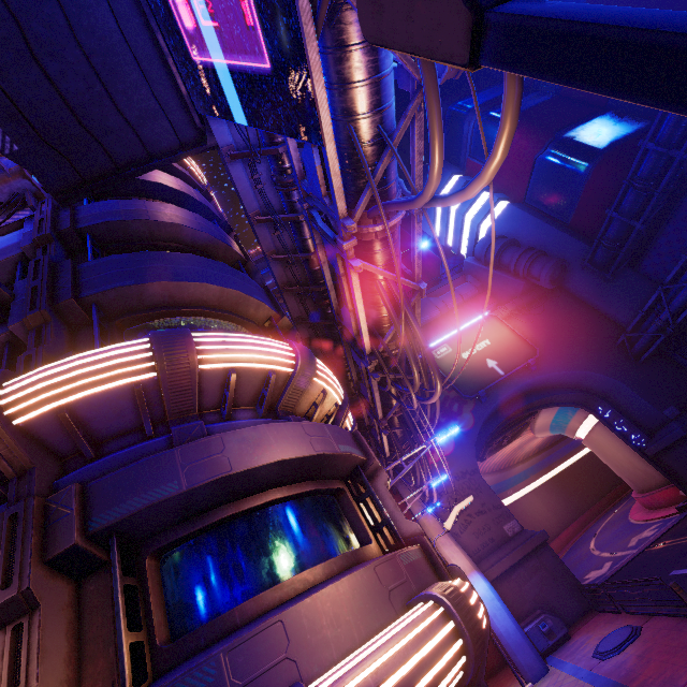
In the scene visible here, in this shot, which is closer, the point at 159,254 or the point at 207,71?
the point at 207,71

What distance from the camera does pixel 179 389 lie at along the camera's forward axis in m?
5.18

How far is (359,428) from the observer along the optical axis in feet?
77.2

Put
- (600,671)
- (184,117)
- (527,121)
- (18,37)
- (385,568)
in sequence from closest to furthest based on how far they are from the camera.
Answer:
(385,568) → (18,37) → (184,117) → (600,671) → (527,121)

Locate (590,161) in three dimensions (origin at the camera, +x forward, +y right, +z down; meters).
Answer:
(28.34, 20.42, -15.01)

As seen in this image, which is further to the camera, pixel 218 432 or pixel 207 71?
pixel 207 71

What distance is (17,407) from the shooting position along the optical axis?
14.4ft

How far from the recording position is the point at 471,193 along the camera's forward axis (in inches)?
190

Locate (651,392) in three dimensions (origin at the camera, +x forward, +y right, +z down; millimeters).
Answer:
(25141, 22509, 3575)

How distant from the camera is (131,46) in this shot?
750cm

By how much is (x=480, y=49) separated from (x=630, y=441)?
117 ft

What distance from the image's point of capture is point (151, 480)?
4348 mm

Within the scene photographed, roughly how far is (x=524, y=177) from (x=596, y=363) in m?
19.3

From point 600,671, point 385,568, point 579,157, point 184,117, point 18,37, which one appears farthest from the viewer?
point 579,157

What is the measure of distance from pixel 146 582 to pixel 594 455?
76876 millimetres

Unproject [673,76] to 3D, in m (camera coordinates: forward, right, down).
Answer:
(1.04, 1.00, -0.81)

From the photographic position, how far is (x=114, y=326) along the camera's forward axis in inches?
273

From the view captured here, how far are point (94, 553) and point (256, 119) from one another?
7.53 meters

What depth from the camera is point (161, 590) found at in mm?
4211

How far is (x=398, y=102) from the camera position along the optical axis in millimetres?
61625

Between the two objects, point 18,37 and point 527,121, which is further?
point 527,121

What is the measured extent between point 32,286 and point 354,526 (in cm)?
762

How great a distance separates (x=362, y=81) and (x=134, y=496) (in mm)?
7096
